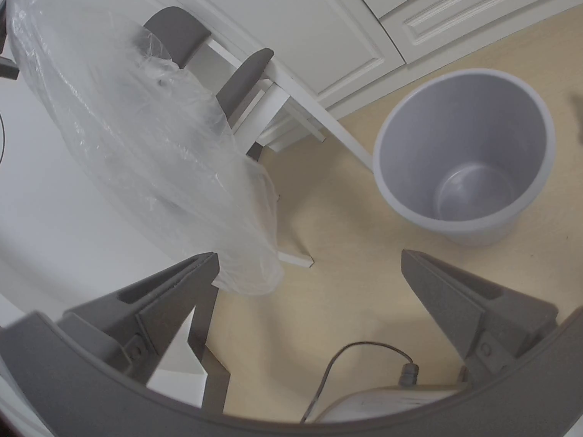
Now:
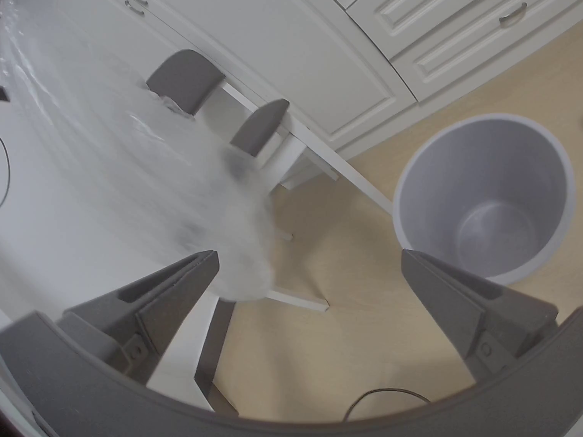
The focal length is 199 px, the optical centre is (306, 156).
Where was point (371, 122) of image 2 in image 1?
[359, 82]
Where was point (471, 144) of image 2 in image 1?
[455, 99]
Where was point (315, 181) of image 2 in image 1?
[302, 142]
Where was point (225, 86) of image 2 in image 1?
[211, 42]
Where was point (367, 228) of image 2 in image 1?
[351, 186]
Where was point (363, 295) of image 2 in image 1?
[345, 250]
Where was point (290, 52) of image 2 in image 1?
[278, 8]
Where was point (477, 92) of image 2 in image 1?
[467, 59]
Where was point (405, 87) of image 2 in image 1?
[394, 48]
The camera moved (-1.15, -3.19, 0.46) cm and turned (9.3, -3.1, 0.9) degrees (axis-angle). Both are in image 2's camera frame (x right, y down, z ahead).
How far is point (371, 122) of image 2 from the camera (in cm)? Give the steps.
Same point in image 1: (359, 82)
Lens distortion: small
Without the rotation = (359, 82) rotated by (-9.3, 3.1, -0.9) degrees = (367, 115)
Parallax in y = 115 - 122 = -7 px, too small to triangulate
Estimated depth ≈ 68.3 cm
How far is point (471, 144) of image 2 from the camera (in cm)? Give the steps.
Same point in image 1: (455, 99)
Lens distortion: too large to triangulate
Estimated depth ≈ 25.4 cm
